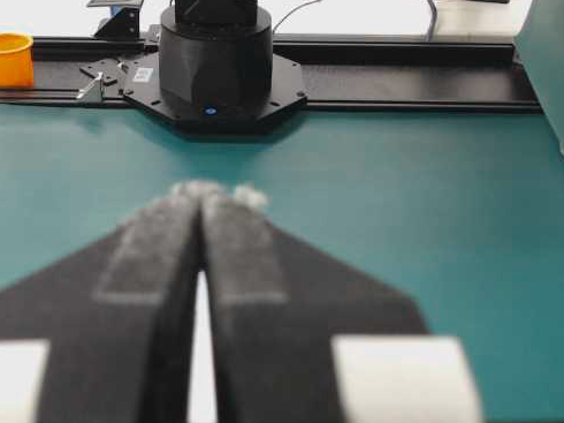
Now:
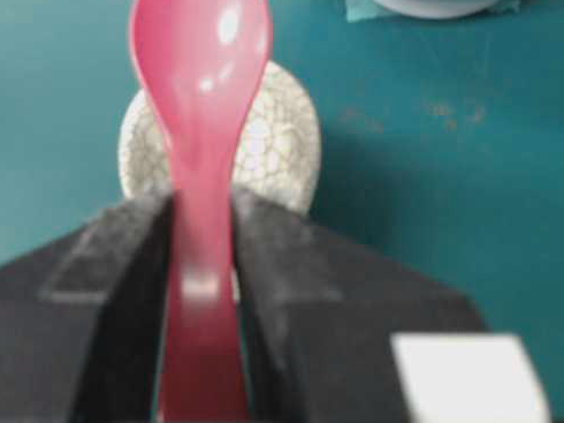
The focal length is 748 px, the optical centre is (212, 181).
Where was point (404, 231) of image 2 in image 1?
out of view
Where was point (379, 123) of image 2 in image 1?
out of view
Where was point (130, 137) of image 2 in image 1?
out of view
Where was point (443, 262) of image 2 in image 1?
out of view
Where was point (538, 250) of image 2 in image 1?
out of view
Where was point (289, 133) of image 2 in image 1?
out of view
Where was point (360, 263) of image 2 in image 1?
on the gripper
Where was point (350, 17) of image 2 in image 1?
out of view
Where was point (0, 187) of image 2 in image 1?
out of view
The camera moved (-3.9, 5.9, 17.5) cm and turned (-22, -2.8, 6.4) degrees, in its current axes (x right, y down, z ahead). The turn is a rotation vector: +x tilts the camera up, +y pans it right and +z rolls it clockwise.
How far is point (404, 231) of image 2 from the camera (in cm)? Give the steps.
Same point in image 1: out of view, so can't triangulate
Depth by eye ~ 24.3 cm
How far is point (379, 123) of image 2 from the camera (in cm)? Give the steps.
Same point in image 1: out of view, so can't triangulate
Depth by eye ~ 26.8 cm
